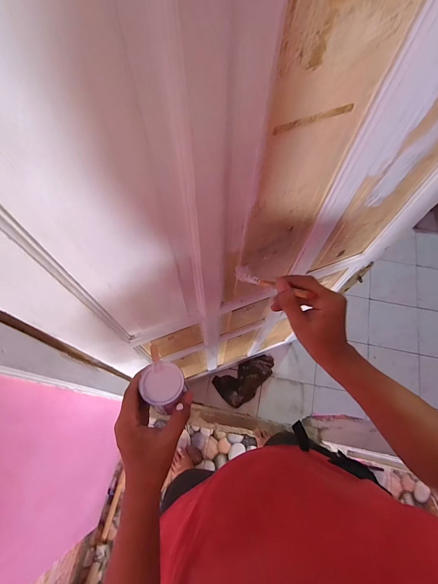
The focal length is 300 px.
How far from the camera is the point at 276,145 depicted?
0.344 metres

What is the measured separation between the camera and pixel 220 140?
0.299 metres

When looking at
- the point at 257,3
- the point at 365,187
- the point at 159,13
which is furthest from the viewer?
the point at 365,187

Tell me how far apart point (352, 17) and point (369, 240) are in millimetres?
538

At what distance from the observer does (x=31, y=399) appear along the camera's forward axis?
63.2cm

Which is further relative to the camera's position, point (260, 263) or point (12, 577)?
point (12, 577)

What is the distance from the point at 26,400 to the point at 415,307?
2213mm

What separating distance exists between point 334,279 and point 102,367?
722mm

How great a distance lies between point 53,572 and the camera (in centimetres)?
92.6

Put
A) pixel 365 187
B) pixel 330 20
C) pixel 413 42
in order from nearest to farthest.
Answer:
pixel 330 20 < pixel 413 42 < pixel 365 187

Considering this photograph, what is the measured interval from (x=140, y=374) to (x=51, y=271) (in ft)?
0.547

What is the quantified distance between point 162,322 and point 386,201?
505mm

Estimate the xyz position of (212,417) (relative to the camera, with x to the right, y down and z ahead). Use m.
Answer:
(-0.029, 0.582, 1.366)

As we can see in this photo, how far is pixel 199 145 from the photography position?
0.290m

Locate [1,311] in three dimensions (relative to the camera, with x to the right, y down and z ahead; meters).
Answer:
(-0.285, 0.026, 0.398)

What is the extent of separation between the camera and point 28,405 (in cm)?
62.3

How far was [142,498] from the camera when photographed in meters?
0.340

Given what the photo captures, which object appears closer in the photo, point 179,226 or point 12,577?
point 179,226

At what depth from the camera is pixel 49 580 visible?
0.906 meters

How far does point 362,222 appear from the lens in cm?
61.1

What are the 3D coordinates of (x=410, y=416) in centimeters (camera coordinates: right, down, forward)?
(25.2, 16.4, 39.0)

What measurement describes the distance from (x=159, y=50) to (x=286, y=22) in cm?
9.8

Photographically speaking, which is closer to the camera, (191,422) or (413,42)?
(413,42)
